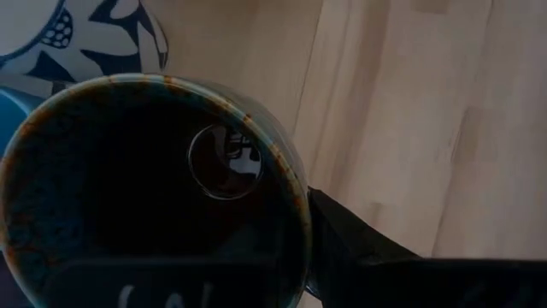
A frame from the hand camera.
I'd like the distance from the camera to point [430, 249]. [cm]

~33.8cm

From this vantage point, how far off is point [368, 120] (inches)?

~13.6in

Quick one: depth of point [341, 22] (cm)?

~34.7cm

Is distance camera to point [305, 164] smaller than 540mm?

yes

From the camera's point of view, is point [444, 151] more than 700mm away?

no

